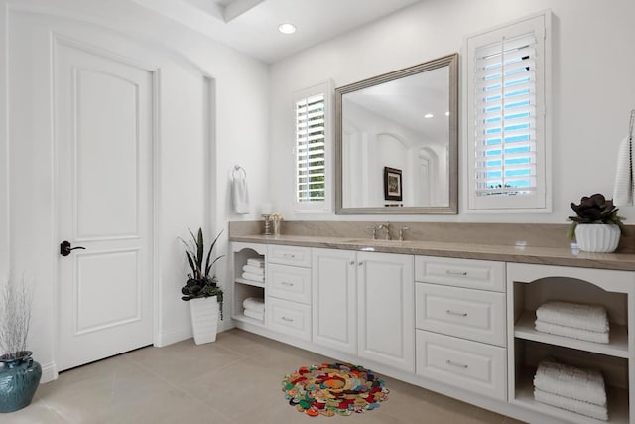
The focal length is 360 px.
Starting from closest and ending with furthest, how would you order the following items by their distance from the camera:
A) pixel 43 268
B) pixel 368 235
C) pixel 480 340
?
1. pixel 480 340
2. pixel 43 268
3. pixel 368 235

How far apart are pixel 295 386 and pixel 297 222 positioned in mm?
1662

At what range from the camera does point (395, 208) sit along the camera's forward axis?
9.64 feet

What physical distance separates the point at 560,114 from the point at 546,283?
1.05m

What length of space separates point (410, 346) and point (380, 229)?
39.5 inches

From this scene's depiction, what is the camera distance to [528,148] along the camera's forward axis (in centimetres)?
230

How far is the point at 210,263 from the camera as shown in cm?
341

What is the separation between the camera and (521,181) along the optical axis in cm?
232

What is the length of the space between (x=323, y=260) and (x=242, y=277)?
1086 millimetres

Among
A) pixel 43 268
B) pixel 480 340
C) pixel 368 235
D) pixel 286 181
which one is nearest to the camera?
pixel 480 340

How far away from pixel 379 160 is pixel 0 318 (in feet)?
9.33

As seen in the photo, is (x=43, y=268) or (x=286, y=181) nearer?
(x=43, y=268)

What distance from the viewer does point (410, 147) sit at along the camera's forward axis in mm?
2850

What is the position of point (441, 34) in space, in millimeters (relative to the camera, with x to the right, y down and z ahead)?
(929, -1335, 2695)

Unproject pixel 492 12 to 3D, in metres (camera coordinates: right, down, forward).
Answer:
(1.21, -1.38, 2.47)

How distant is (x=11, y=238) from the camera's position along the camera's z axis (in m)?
2.29

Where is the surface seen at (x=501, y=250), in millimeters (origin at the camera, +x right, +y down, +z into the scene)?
(1076, 226, 2096)

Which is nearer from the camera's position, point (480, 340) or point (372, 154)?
point (480, 340)

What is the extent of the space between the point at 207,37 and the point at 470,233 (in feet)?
9.47

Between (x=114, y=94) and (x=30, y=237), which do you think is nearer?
(x=30, y=237)

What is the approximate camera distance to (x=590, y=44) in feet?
7.00

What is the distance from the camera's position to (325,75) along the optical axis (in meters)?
3.43

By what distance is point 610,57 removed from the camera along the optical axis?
2.08 m
